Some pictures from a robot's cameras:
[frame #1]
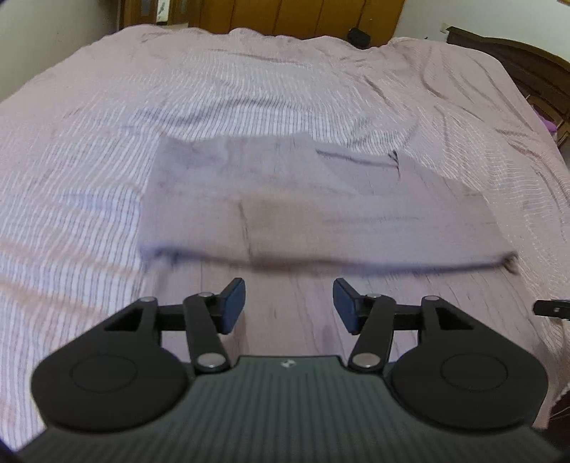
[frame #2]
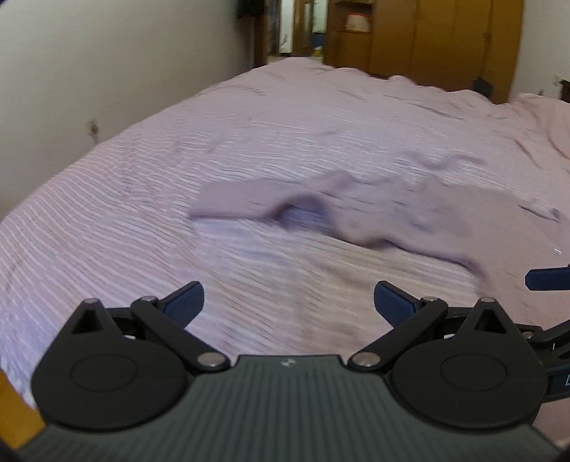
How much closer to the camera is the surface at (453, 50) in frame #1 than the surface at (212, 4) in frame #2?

36.0 in

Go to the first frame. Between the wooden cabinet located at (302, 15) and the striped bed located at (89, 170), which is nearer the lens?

The striped bed

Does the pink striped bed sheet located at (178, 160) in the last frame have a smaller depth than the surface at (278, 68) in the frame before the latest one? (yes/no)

Yes

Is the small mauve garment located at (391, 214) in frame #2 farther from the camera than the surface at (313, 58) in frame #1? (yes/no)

No

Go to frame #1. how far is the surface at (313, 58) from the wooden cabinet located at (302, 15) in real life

~71.5 in

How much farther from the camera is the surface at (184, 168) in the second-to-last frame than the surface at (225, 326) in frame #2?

3.5 in

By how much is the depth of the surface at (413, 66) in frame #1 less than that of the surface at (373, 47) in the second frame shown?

45.6 in

